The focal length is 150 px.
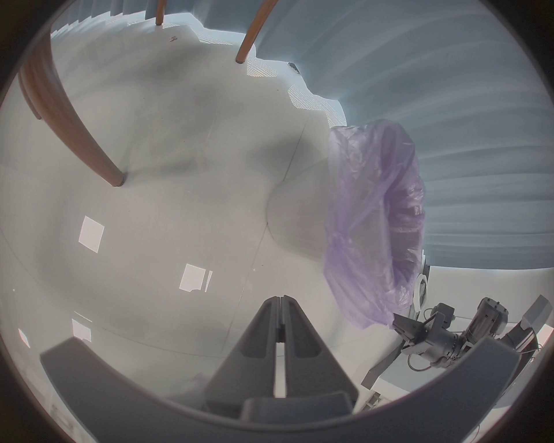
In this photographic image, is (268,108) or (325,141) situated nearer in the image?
(268,108)

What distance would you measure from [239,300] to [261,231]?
15.9cm

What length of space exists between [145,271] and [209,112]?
338 millimetres

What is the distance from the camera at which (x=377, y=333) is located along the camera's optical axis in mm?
669

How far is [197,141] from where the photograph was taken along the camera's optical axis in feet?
0.822

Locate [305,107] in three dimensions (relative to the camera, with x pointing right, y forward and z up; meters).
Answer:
(0.094, 0.396, 0.362)

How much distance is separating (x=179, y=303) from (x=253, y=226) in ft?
0.707

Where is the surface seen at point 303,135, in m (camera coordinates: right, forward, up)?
(0.078, 0.386, 0.244)

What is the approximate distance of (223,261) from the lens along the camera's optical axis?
27.8 cm

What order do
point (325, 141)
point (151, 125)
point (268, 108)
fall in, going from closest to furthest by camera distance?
point (151, 125) < point (268, 108) < point (325, 141)

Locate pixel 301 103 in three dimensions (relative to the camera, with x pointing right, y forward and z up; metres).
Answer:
(0.080, 0.388, 0.370)

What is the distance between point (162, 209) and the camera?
222 millimetres

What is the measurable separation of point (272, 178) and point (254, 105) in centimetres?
19.3

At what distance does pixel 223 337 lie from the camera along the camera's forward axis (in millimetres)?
277

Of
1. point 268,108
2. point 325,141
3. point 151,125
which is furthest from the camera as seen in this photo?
point 325,141

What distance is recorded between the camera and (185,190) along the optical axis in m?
0.243

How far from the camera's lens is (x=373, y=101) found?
34.5 centimetres

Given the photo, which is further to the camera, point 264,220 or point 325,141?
point 325,141

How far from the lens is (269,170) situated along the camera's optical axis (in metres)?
0.331

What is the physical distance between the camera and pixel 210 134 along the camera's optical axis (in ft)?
0.864

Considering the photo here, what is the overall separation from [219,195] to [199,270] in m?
0.147

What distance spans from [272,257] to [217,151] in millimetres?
255

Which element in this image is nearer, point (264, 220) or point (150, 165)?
point (150, 165)
